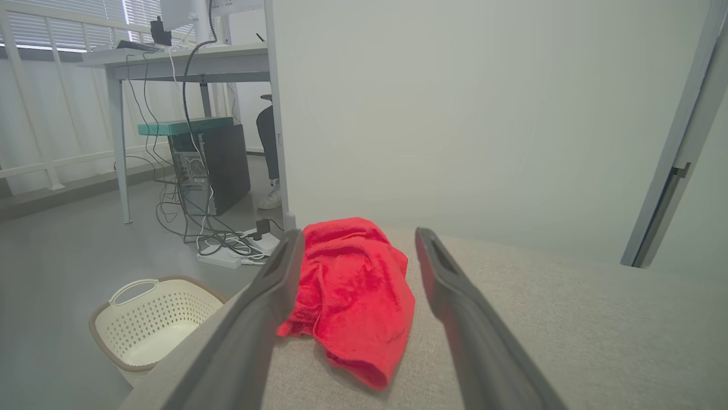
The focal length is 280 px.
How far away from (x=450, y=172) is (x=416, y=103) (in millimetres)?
199

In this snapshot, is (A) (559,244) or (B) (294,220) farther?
(B) (294,220)

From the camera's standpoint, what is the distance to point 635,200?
24.21 inches

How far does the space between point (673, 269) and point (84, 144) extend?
2.809 metres

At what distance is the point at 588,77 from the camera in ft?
1.879

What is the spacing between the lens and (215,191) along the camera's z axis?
1503mm

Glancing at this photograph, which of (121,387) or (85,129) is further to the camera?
(85,129)

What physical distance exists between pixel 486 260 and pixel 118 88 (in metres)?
1.604

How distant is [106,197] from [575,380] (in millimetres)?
2499

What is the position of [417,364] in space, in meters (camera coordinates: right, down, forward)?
(0.051, 0.136, 0.260)

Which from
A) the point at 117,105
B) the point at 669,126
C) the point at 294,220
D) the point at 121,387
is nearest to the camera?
the point at 669,126

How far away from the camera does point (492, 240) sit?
76.0 cm

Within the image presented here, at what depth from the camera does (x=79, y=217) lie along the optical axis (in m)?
1.496

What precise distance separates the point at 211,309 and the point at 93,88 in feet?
6.496

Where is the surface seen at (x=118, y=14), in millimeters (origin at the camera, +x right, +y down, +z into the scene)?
(-1452, -1219, 1542)

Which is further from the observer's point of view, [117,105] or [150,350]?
[117,105]

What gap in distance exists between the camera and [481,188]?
0.727 m

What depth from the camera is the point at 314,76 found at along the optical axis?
0.770 meters

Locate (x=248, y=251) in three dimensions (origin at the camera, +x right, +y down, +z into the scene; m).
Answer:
(-0.499, 0.138, 1.201)

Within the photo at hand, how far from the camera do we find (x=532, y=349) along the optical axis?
0.267 meters

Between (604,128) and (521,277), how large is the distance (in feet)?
1.541

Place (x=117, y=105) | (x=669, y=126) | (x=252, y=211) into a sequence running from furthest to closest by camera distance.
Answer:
(x=252, y=211), (x=117, y=105), (x=669, y=126)

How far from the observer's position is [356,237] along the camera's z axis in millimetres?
365
